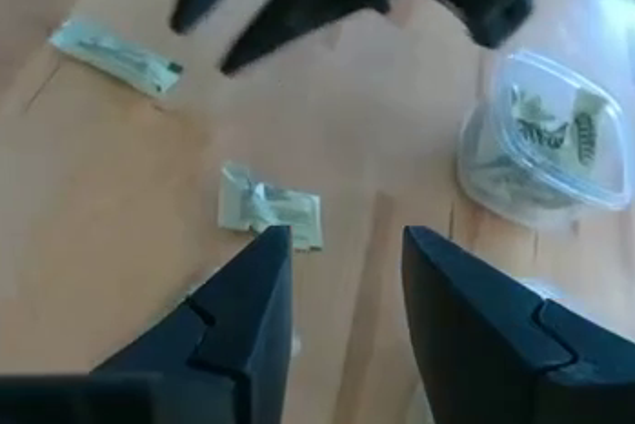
Query: What lateral correction lines the TCP up with the sachets at (268,204)? (in cm)
Result: 2.8cm left
Query: what depth is the sachets at (268,204) at
(in cm)
Result: 27.0cm
